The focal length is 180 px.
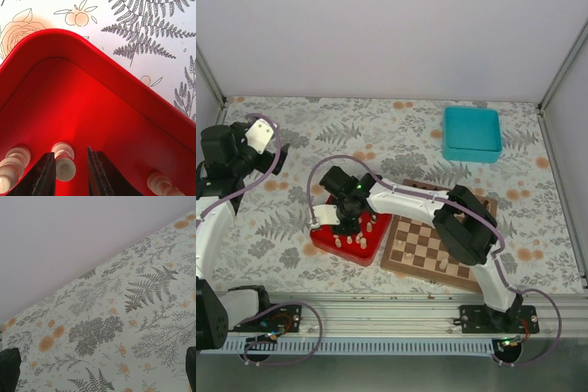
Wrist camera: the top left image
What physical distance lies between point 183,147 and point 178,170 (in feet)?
0.06

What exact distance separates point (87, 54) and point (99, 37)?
0.05m

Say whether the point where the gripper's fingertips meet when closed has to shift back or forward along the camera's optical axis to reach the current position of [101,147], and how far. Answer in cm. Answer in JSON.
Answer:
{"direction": "forward", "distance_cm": 3.4}

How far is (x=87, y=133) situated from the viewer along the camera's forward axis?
0.412ft

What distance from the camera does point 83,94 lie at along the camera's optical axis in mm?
125

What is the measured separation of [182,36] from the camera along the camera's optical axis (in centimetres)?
14.8

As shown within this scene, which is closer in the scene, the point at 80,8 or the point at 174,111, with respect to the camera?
the point at 174,111

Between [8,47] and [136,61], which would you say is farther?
[136,61]

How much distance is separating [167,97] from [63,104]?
0.267 feet

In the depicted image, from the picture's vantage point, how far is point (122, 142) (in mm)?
132

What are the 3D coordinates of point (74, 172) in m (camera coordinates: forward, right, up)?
(0.099, -0.013, -0.043)

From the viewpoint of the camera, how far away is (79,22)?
0.13 meters

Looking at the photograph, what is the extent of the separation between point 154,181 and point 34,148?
3.47 inches

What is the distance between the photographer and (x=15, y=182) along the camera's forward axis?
8.4cm

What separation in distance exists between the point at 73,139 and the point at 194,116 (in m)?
0.10

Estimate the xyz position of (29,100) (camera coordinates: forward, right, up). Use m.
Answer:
(0.116, -0.048, -0.002)

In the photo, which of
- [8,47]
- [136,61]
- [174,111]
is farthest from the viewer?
[136,61]

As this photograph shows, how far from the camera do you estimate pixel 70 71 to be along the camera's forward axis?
123mm

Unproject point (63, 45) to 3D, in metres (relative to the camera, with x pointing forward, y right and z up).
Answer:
(0.095, -0.019, 0.029)

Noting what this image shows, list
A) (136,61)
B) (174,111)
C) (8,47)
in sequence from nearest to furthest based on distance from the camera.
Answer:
(174,111) → (8,47) → (136,61)

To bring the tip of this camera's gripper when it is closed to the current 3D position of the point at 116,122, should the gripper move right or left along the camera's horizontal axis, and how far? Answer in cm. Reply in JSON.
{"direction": "right", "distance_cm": 2.6}

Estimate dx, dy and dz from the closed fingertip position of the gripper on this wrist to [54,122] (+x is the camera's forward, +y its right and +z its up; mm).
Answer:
(26, -18, 17)

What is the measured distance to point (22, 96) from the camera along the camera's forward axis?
0.12 m

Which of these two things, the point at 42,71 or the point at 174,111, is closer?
the point at 174,111

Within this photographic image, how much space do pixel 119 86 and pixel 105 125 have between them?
35 mm

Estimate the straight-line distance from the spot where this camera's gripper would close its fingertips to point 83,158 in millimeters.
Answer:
32

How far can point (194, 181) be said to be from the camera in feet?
0.47
